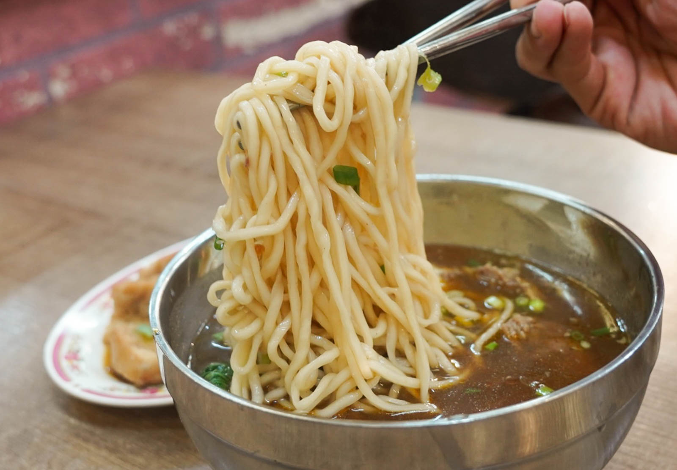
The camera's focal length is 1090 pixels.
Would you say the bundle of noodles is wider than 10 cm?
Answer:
No.
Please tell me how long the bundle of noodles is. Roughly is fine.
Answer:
14 cm.
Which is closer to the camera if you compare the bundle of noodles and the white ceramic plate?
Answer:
The bundle of noodles.
